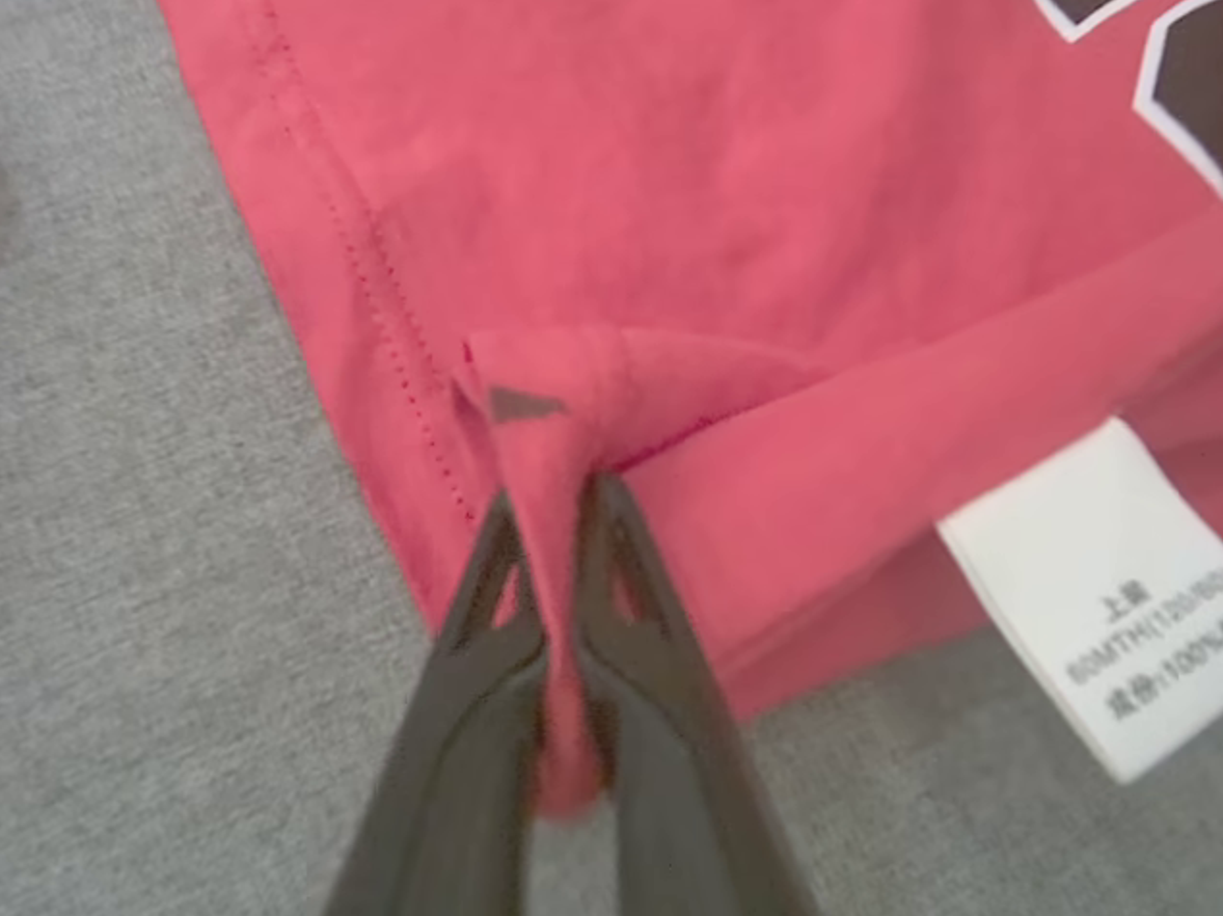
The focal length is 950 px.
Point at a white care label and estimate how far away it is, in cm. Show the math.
Position in the image: (1148, 633)
Opposite edges: (1022, 661), (1206, 527)
Size in the image = √((1206 − 1022)² + (661 − 527)²) = 228 px
Actual size ≈ 2.6 cm
Distance from the camera = focal length × actual size ÷ size in the image = 950 × 2.6 ÷ 228 = 10.8 cm
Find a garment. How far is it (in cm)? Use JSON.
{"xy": [882, 78], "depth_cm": 15.1}
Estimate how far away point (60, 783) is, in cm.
11.8
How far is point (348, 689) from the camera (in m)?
0.124
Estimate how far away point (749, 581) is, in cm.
10.4
